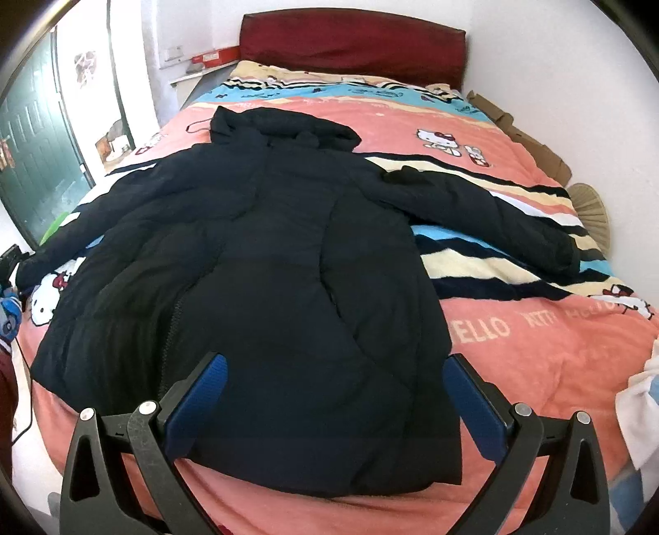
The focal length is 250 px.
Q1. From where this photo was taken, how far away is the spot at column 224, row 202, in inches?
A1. 14.8 inches

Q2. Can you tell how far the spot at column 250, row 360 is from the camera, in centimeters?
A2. 18.1 centimeters

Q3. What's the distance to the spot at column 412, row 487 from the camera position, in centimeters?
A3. 12.9 centimeters

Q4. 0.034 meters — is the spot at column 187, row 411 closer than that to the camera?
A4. no

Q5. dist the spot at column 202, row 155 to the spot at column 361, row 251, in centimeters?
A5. 37.0 centimeters

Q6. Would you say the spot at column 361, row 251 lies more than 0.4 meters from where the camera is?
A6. no

